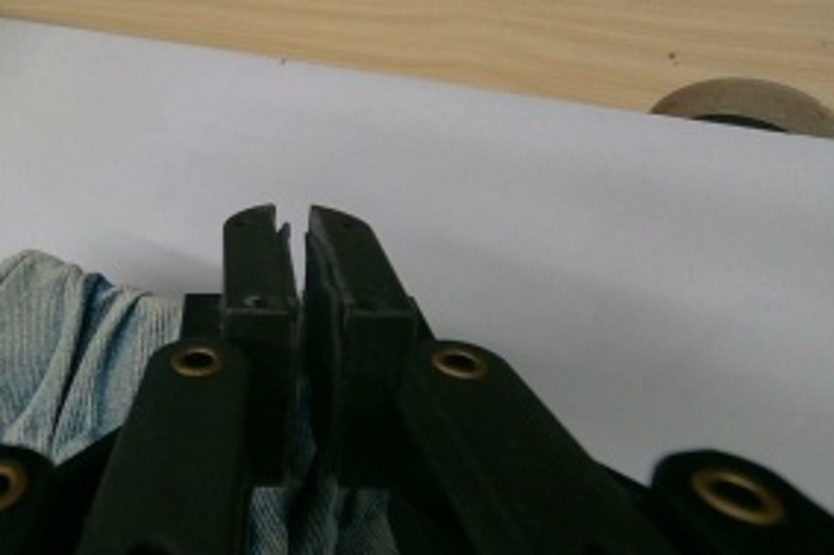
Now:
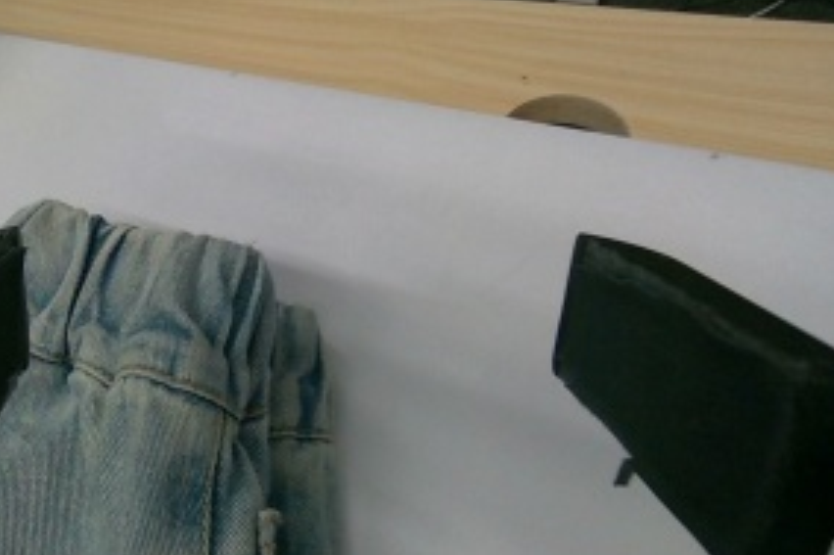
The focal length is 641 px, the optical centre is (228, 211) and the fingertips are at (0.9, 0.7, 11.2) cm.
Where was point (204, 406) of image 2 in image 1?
out of view
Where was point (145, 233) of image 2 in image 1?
[161, 304]
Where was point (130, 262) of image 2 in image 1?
[138, 347]
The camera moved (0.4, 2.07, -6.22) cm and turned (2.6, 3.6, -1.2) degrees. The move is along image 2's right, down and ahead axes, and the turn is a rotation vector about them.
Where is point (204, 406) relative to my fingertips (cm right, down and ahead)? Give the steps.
In image 1: out of view, so can't triangulate
Depth by eye: about 15.7 cm
Right of the camera = (x - centre x) * depth / focal length = (204 - 228) * 15.7 / 641 = -0.6 cm
Down from the camera = (y - centre y) * depth / focal length = (406 - 211) * 15.7 / 641 = 4.8 cm
From the fingertips = (right, down, depth) - fingertips = (-0.6, 4.8, 15.7) - (0.9, 0.7, 11.2) = (-1.5, 4.1, 4.5) cm
Between the fingers? no
